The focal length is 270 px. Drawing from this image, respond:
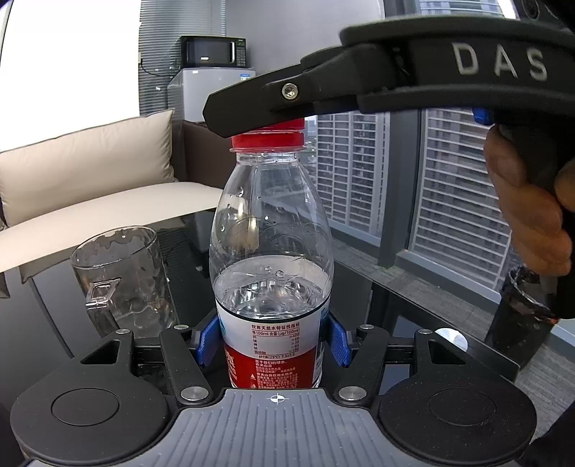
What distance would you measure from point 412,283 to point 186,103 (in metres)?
1.468

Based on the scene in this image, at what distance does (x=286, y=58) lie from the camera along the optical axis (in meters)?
1.229

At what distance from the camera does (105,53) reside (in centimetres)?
94.9

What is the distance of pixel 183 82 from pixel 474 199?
1.535 meters

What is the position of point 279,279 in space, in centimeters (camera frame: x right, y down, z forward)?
(0.1, 1.1, 10.6)

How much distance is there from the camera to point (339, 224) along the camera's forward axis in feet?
4.734

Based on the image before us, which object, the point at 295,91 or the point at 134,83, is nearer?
the point at 295,91

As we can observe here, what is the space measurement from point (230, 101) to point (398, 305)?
263 millimetres

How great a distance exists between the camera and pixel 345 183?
131.3cm

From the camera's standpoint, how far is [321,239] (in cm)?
11.2

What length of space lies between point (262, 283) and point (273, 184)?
39 mm

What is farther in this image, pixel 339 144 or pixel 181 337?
pixel 339 144

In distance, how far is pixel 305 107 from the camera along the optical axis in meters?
0.079

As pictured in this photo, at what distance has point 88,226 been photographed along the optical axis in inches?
25.75

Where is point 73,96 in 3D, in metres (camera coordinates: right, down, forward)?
(-1.085, -0.835, 0.952)

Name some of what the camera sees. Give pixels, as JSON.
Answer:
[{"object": "clear glass mug", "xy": [120, 280]}, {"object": "dark glossy glass table", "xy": [390, 310]}, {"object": "clear plastic water bottle", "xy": [271, 251]}]

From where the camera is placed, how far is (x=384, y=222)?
1140mm

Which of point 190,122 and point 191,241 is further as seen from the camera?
point 190,122
